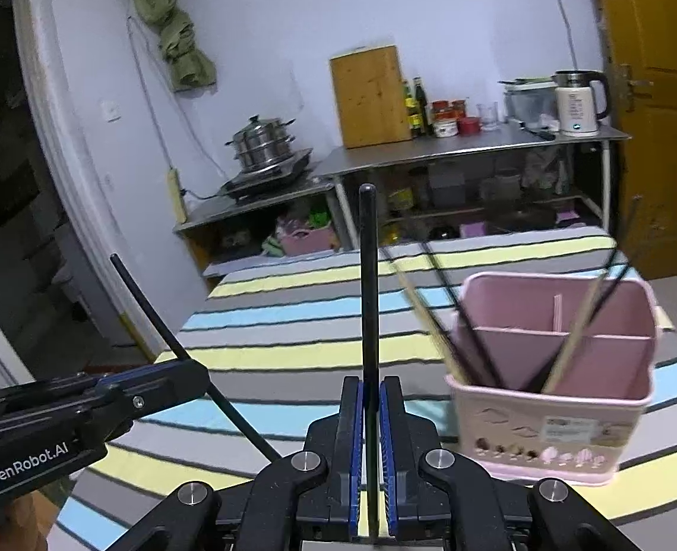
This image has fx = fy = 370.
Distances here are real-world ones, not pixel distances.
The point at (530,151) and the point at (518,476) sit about 145cm from each other.
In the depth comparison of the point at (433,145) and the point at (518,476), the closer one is the point at (518,476).
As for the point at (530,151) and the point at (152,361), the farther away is the point at (152,361).
